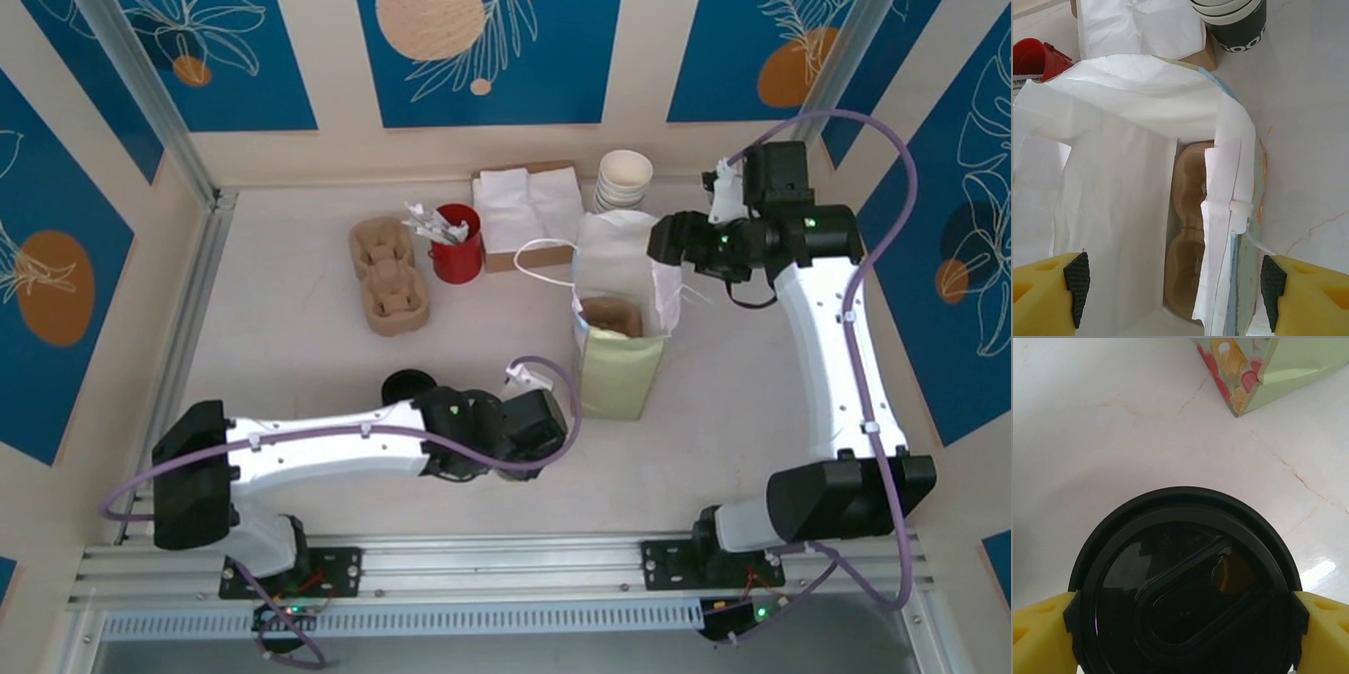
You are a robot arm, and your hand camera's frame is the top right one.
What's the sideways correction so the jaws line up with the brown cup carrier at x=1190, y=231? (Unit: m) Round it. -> Right by 0.02 meters
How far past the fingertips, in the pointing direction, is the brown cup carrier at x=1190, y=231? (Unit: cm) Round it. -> 20 centimeters
